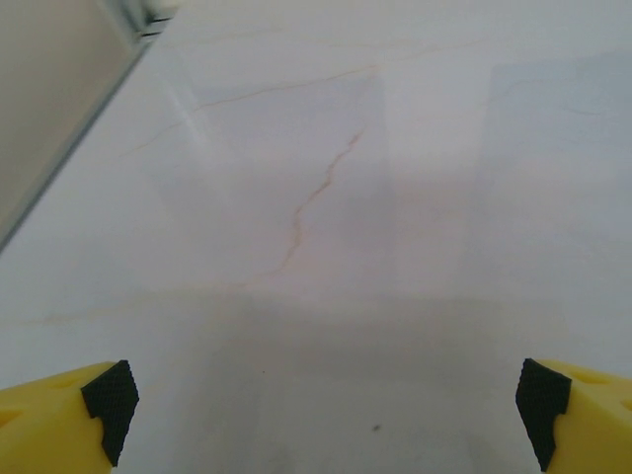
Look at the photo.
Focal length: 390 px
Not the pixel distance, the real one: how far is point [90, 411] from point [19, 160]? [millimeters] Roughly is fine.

307

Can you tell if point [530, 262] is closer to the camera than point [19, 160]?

yes

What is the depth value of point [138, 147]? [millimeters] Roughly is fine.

268

